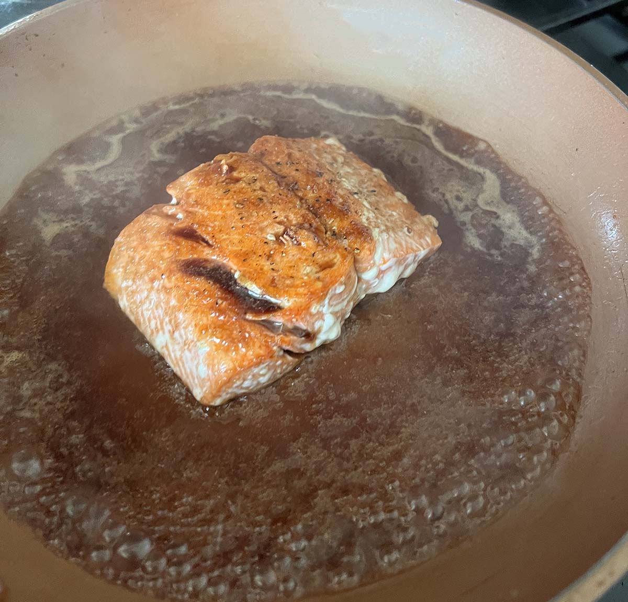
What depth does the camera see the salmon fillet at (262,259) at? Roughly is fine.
254 mm
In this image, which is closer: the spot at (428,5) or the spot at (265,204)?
the spot at (265,204)
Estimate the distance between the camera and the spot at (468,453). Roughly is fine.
255 mm
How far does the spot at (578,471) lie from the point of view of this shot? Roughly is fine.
248 mm
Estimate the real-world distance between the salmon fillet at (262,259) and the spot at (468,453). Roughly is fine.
103 mm
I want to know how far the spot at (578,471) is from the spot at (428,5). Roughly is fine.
217 mm
